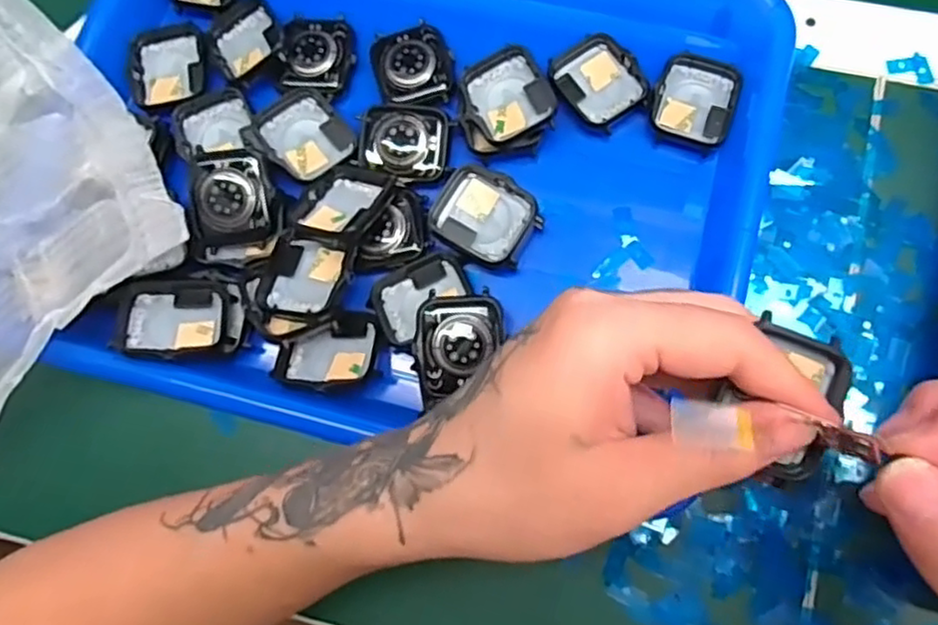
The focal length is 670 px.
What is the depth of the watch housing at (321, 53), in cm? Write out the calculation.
Opposite edges: (276, 55), (356, 55)
True span ≈ 3.9 cm
Span in the image = 356 − 276 = 80 px
Distance from the camera = focal length × true span / span in the image = 670 × 3.9 / 80 = 32.7 cm
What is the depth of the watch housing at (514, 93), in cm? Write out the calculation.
Opposite edges: (463, 128), (549, 81)
True span ≈ 4.6 cm
Span in the image = √((549 − 463)² + (128 − 81)²) = 98 px
Distance from the camera = focal length × true span / span in the image = 670 × 4.6 / 98 = 31.4 cm
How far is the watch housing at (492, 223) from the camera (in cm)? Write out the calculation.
Opposite edges: (441, 189), (524, 243)
True span ≈ 4.5 cm
Span in the image = √((524 − 441)² + (243 − 189)²) = 99 px
Distance from the camera = focal length × true span / span in the image = 670 × 4.5 / 99 = 30.5 cm
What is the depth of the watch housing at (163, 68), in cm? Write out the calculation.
Opposite edges: (168, 26), (168, 109)
True span ≈ 4.3 cm
Span in the image = 109 − 26 = 83 px
Distance from the camera = focal length × true span / span in the image = 670 × 4.3 / 83 = 34.7 cm
